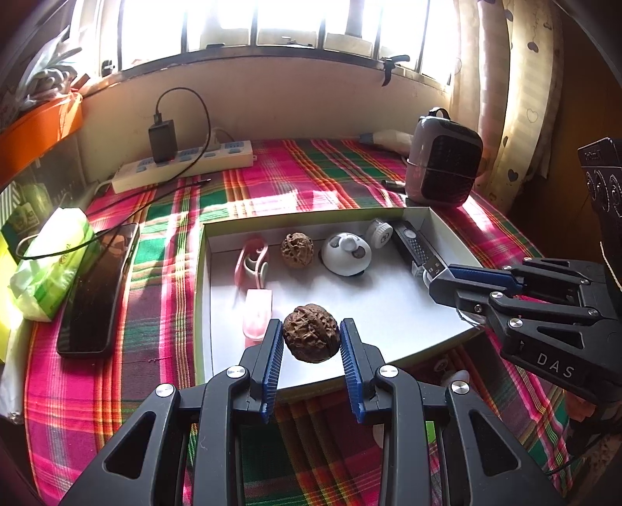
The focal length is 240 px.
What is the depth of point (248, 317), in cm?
14.4
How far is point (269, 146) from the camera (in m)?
0.431
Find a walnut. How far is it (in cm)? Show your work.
Location: (311, 338)
Opposite edges: (284, 341), (337, 326)
Apparent size = sqrt((337 - 284)^2 + (341 - 326)^2) = 55 px
True size ≈ 2.6 cm
Distance from the camera = focal length * true size / apparent size = 240 * 2.6 / 55 = 11.3 cm
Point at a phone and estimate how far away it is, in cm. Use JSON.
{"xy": [111, 267], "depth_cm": 17.6}
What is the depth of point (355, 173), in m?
0.370
